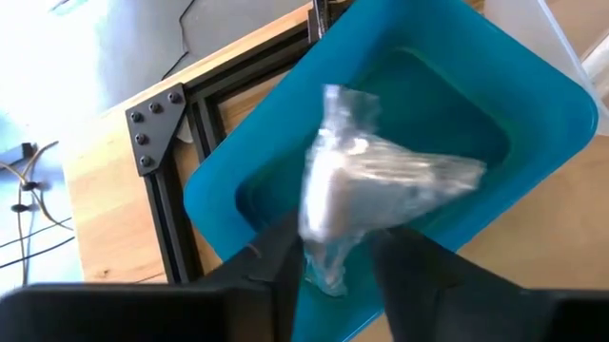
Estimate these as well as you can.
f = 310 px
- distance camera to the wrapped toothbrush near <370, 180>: 89 mm
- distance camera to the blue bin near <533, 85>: 142 mm
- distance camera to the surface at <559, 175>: 183 mm
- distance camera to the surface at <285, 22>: 245 mm
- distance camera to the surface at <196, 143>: 241 mm
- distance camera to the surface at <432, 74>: 198 mm
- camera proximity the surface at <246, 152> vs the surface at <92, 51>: the surface at <246, 152>
